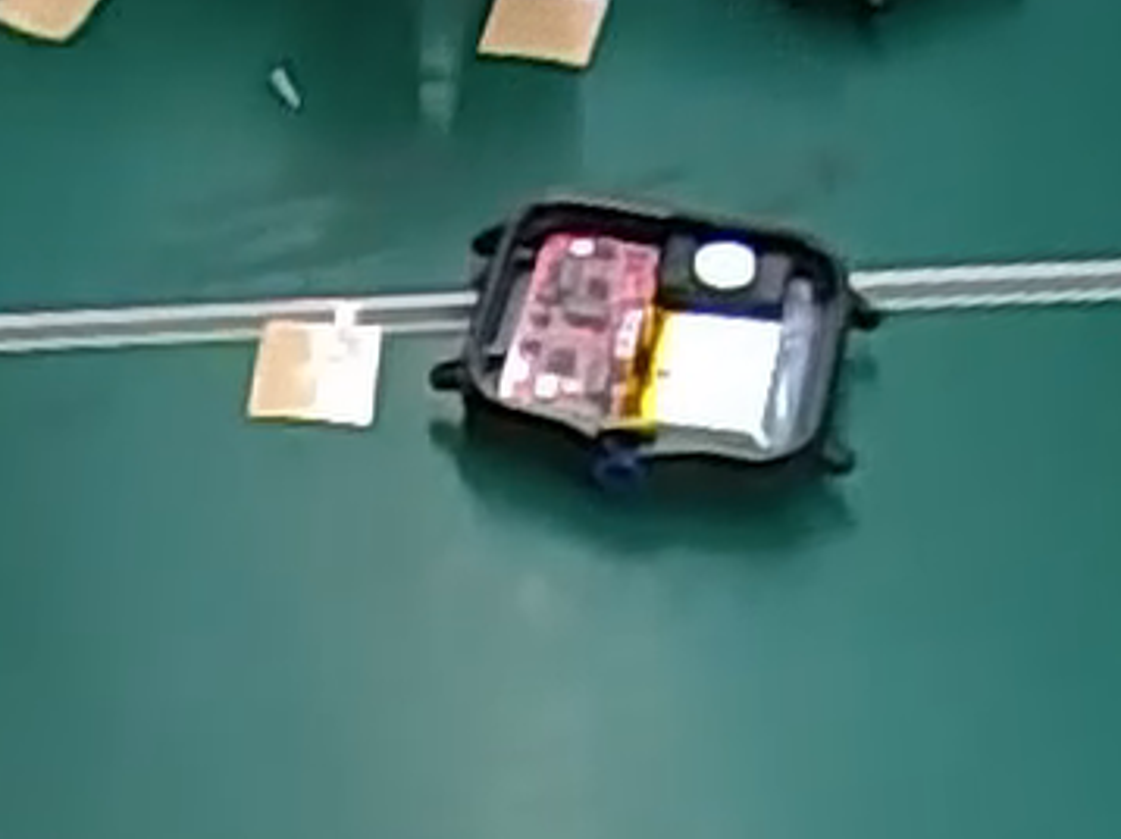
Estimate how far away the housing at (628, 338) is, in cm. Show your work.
Edge pixels: (431, 386), (847, 454)
Physical size ~ 5.1 cm
Size in the image = sqrt((847 - 431)**2 + (454 - 386)**2) = 422 px
Focal length ~ 2400 px
Depth = focal length * physical size / size in the image = 2400 * 5.1 / 422 = 29.0 cm
